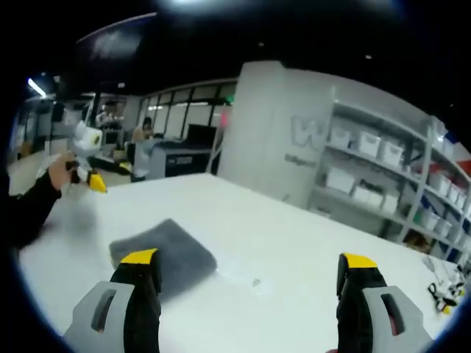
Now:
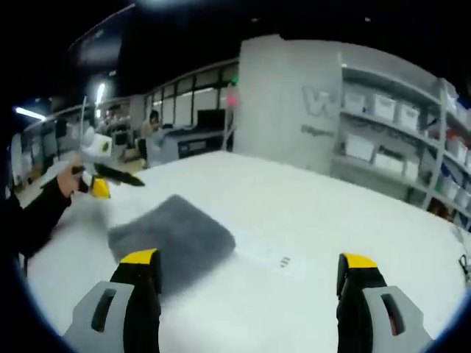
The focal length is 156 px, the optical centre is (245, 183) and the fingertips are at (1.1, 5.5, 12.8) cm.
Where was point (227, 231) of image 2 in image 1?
[210, 254]
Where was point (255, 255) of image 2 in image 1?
[233, 276]
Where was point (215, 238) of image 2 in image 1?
[200, 259]
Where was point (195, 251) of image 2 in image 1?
[183, 267]
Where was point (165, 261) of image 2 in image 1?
[163, 264]
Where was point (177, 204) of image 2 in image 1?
[170, 226]
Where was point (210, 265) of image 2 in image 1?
[195, 281]
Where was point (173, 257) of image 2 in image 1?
[167, 271]
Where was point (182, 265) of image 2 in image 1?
[175, 278]
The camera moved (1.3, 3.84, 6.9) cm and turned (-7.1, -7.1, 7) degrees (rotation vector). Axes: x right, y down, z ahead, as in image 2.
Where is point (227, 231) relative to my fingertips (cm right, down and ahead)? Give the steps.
Same point in image 1: (210, 254)
Lens distortion: too large to triangulate
Depth ≈ 26.0 cm
Right of the camera ≈ -3.3 cm
Down from the camera ≈ 8.3 cm
Offset = (right, down, depth) − fingertips = (-3.3, 8.3, 26.0) − (1.1, 5.5, 12.8) = (-4.4, 2.8, 13.2) cm
Would the fingertips close on that exact spot? no
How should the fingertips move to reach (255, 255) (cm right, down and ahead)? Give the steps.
Same point in image 1: (233, 276)
Lens distortion: too large to triangulate
Depth ≈ 26.8 cm
Right of the camera ≈ 1.7 cm
Down from the camera ≈ 13.4 cm
Offset = (right, down, depth) − fingertips = (1.7, 13.4, 26.8) − (1.1, 5.5, 12.8) = (0.6, 7.9, 14.0) cm
Would the fingertips close on that exact spot? no
